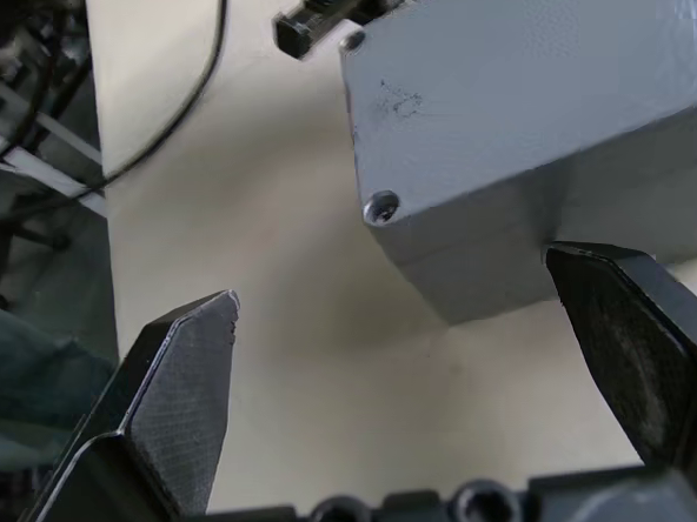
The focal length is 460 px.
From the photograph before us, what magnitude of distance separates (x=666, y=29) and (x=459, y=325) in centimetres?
9.2

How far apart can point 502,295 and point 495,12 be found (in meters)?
0.074

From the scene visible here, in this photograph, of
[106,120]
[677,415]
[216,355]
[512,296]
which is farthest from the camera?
[106,120]

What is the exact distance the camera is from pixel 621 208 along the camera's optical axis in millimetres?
99

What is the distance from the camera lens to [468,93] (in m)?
0.103

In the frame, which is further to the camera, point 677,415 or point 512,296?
point 512,296

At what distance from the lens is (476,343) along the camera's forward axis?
142 mm

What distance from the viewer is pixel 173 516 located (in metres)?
0.066

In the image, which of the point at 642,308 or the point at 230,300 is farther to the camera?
the point at 230,300

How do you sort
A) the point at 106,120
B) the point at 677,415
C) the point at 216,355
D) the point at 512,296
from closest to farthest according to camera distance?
1. the point at 677,415
2. the point at 216,355
3. the point at 512,296
4. the point at 106,120

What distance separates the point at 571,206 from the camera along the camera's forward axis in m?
0.097

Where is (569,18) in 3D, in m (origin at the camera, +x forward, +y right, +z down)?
(0.101, 0.049, -0.054)

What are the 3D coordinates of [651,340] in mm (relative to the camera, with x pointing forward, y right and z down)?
(66, 45, 12)

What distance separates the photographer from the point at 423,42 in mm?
119

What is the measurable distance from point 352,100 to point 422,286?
0.173ft

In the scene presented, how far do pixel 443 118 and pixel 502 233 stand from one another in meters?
0.029

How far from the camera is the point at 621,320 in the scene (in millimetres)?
74

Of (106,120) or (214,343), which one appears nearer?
(214,343)

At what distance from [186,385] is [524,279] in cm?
8.9

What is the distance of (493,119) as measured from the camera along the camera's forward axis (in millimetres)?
96

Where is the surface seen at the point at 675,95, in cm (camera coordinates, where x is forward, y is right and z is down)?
(7.9, 5.7, -2.9)

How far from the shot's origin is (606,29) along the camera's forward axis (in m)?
0.094
